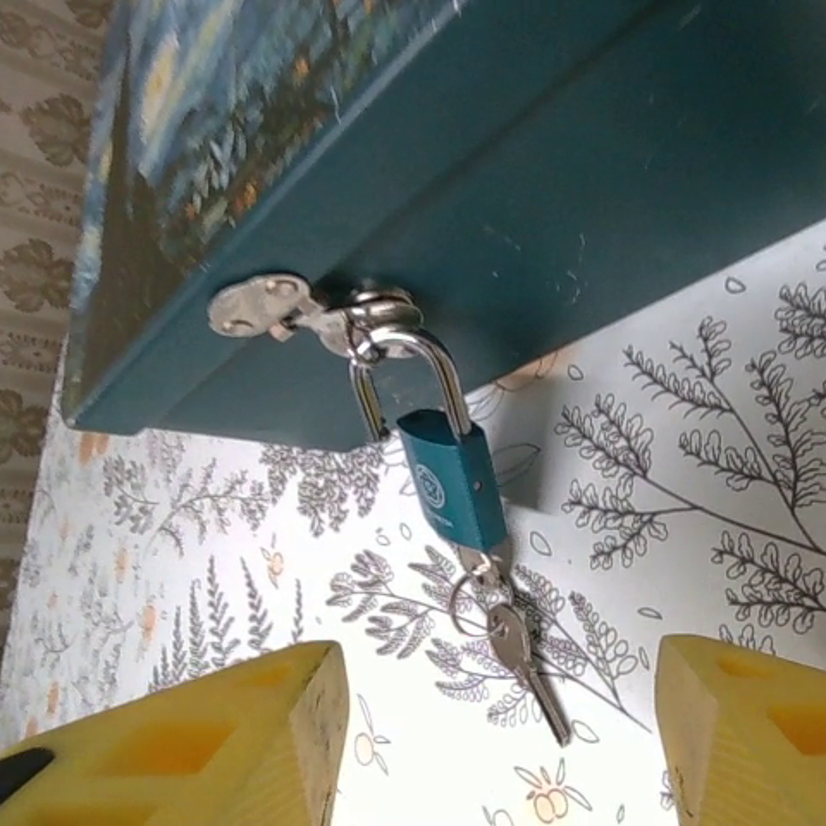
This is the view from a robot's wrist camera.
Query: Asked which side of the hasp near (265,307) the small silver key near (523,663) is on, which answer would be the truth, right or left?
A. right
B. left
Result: A.
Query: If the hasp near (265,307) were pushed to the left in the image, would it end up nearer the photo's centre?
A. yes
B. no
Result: B.
